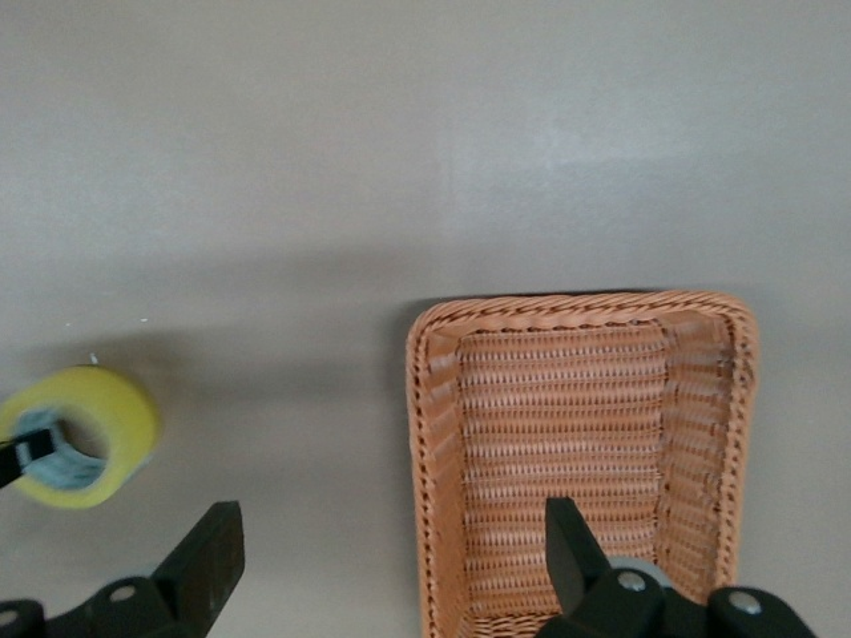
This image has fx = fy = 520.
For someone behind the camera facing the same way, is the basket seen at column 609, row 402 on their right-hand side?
yes
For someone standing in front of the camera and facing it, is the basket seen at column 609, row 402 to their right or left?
left
